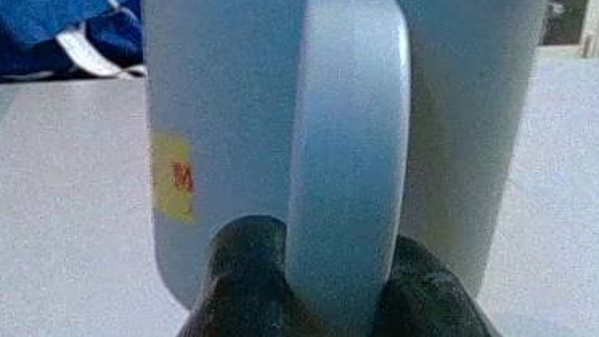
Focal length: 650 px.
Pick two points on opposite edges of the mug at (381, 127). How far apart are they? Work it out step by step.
Real size ≈ 7.3 cm
Edges: (147, 116), (515, 134)
Size in the image = √((515 - 147)² + (134 - 116)²) = 368 px
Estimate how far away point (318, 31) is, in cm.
8.6
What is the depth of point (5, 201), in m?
0.44
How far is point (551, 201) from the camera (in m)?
0.44
